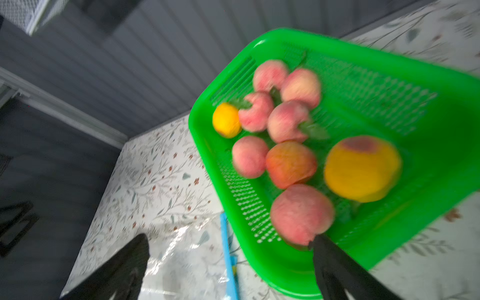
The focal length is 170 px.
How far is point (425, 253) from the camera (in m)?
0.180
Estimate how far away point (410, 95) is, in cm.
18.9
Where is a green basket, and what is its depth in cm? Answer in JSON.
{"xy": [392, 97], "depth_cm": 20.7}
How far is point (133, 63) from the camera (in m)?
0.474
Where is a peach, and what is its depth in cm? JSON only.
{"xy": [302, 210], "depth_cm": 19.7}
